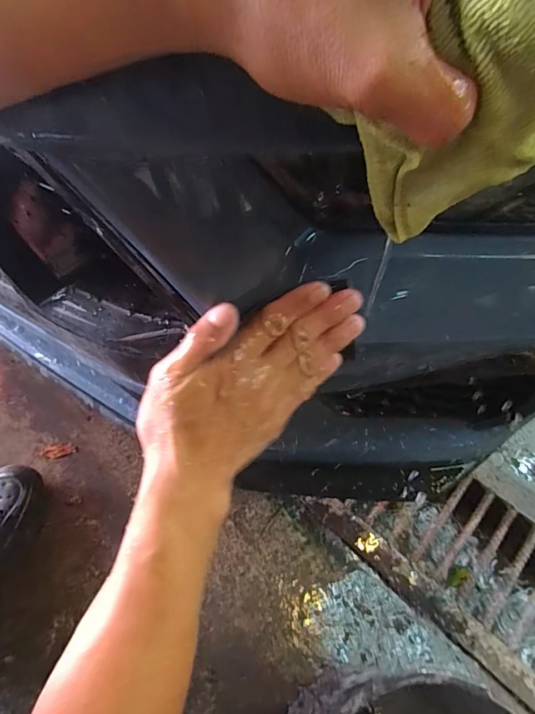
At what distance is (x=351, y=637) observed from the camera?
680 mm

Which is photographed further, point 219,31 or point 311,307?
point 311,307

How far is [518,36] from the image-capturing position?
0.13 meters

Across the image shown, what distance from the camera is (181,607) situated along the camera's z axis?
0.844 feet

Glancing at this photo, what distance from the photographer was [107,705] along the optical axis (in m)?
0.24

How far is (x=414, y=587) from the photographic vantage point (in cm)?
72.6

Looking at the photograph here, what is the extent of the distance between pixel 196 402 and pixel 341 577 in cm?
60.9

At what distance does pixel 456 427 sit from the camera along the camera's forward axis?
57.2cm

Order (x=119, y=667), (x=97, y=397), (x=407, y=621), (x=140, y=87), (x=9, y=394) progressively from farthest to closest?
(x=9, y=394)
(x=407, y=621)
(x=97, y=397)
(x=119, y=667)
(x=140, y=87)

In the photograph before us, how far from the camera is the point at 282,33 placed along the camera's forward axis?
0.14 metres

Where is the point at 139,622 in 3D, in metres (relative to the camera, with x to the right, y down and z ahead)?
(-0.074, 0.156, 0.251)

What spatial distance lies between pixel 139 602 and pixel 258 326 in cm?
18.3

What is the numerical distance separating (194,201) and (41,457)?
28.21 inches

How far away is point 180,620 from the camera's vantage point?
10.07 inches

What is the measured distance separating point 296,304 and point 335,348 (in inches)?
1.79

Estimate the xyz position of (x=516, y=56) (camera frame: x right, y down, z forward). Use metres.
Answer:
(0.084, -0.101, 0.136)

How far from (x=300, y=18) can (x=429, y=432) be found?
0.54 metres

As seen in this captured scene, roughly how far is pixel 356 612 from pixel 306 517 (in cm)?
17.0

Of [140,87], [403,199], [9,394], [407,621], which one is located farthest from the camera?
[9,394]

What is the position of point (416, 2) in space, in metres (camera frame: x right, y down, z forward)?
(0.050, -0.118, 0.134)

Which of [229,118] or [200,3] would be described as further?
[229,118]

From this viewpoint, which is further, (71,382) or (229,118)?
(71,382)

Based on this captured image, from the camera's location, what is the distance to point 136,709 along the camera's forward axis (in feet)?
0.78
